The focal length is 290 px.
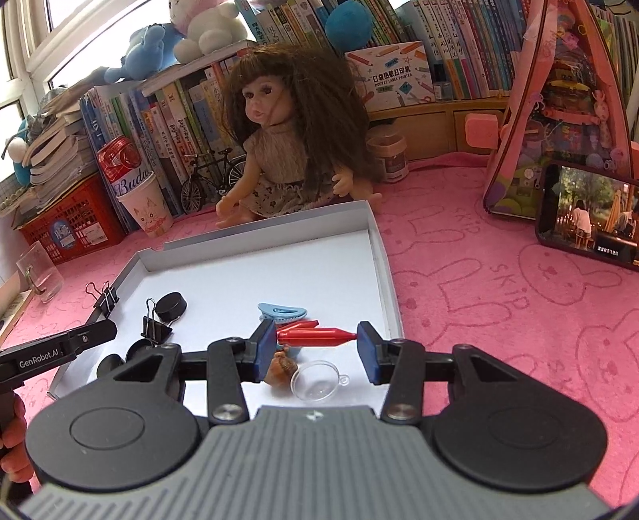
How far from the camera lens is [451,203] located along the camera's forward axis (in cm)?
31.8

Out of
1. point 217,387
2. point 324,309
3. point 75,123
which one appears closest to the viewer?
point 217,387

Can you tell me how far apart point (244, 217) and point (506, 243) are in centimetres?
31.1

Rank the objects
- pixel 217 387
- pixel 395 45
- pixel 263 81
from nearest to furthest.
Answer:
1. pixel 217 387
2. pixel 263 81
3. pixel 395 45

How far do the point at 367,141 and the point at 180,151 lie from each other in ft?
1.089

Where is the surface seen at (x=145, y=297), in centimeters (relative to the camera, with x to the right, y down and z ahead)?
(-20.1, 5.1, 31.0)

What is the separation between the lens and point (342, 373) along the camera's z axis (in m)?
0.185

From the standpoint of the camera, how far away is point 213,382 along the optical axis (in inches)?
2.67

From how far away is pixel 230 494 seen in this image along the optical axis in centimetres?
3.4

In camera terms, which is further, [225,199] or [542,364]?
[225,199]

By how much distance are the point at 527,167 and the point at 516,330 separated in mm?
162

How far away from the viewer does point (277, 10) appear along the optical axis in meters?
0.358

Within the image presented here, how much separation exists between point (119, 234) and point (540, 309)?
663 millimetres

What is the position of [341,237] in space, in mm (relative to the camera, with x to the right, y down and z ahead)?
(27, -19, 311)

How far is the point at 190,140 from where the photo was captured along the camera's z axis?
17.98 inches

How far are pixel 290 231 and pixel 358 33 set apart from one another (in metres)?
0.303

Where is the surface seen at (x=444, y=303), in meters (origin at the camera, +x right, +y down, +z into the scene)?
(0.098, 0.037, 0.210)

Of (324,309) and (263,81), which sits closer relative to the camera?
(324,309)

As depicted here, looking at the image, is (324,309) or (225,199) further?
(225,199)

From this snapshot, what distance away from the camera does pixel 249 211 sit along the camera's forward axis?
15.26 inches

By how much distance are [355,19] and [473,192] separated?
290 mm

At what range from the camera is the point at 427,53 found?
1.126ft

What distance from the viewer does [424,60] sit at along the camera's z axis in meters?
0.343
